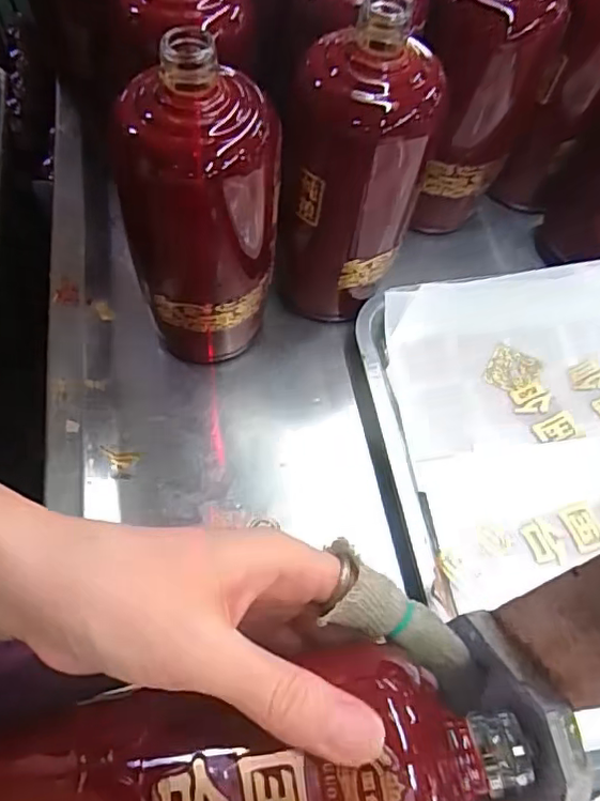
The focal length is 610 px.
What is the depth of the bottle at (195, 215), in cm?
34.4
